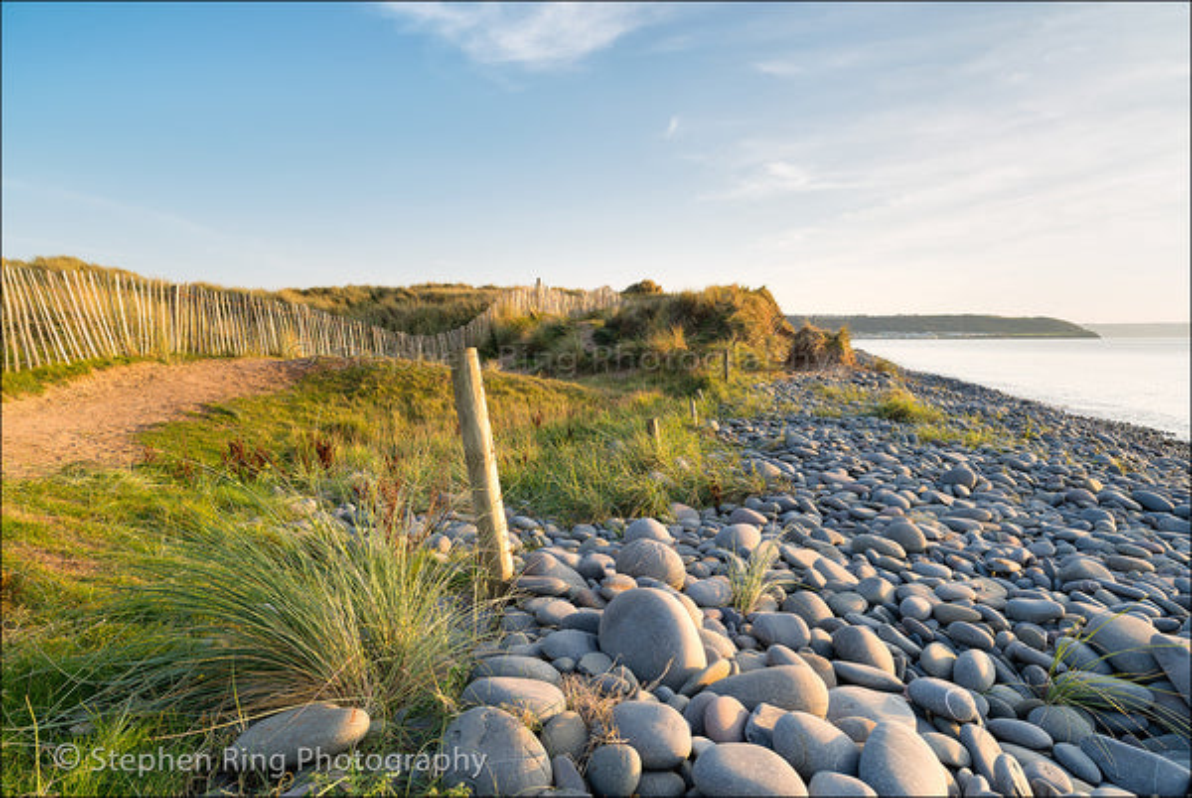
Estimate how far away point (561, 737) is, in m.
1.909
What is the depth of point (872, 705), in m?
2.299
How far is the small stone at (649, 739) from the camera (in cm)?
188.5
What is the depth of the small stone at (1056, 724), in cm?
248.2
